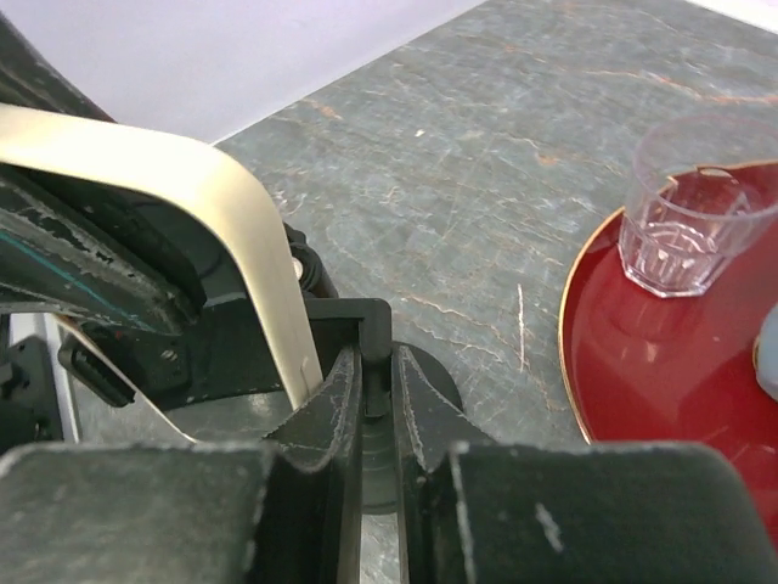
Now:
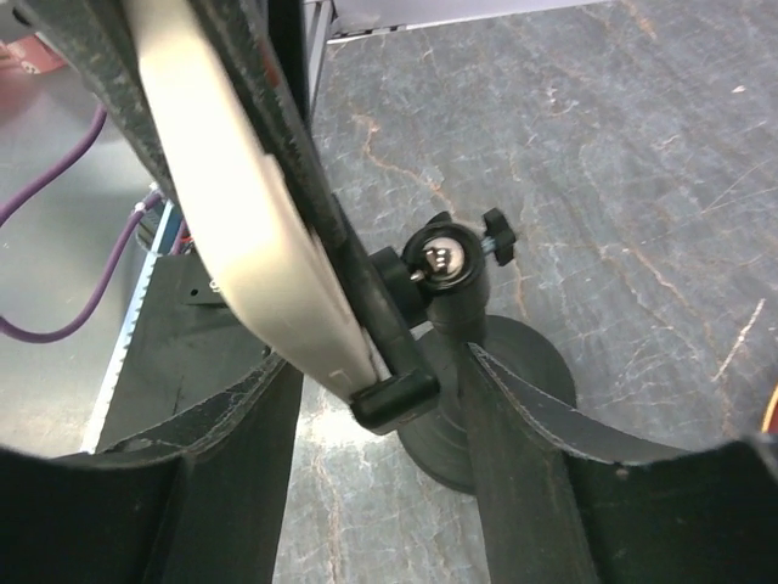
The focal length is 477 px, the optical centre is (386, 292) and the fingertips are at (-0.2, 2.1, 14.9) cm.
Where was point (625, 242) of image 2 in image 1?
[400, 292]
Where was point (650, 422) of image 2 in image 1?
[497, 437]
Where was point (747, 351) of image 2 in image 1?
[530, 332]
